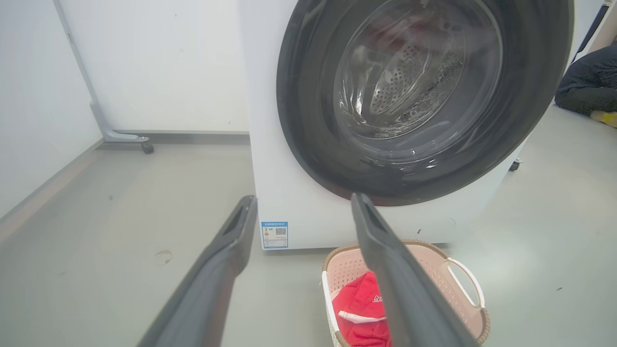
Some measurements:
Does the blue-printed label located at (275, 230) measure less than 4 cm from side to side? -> No.
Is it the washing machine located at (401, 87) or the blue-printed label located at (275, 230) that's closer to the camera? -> the washing machine
